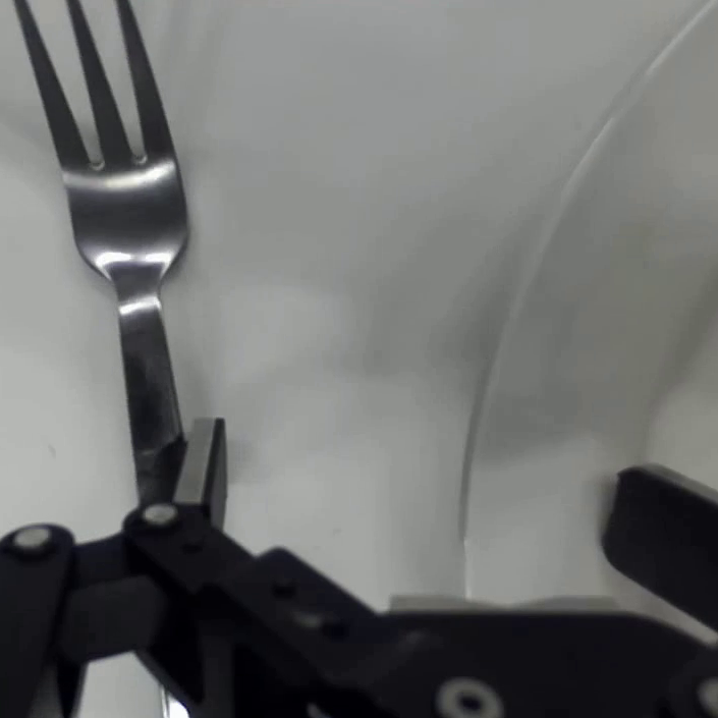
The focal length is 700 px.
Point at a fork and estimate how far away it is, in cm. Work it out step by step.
Pixel: (123, 186)
Opposite edges: (79, 249), (187, 222)
Size in the image = sqrt((187 - 79)^2 + (249 - 222)^2) = 111 px
Real size ≈ 2.4 cm
Depth = focal length * real size / size in the image = 700 * 2.4 / 111 = 15.1 cm
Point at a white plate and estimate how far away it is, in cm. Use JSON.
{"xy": [716, 349], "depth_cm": 15.9}
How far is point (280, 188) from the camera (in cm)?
15.1
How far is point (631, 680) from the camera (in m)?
0.08
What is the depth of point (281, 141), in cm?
15.0
